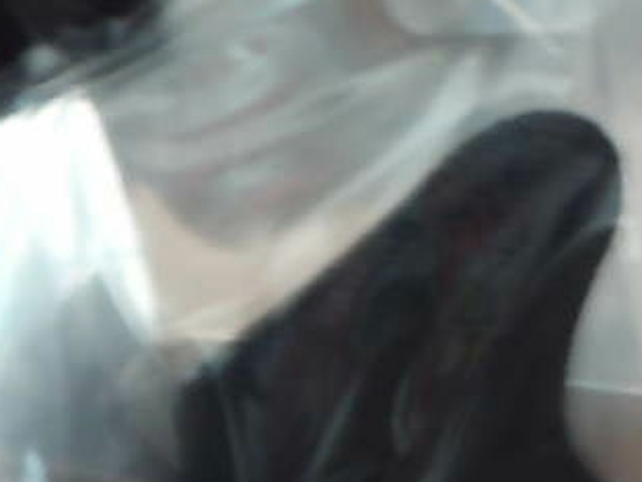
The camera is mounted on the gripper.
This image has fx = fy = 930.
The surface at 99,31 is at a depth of 11.5 centimeters.
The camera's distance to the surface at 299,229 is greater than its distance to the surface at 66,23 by 2.2 centimeters.
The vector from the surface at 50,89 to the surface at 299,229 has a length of 4.0 centimeters.
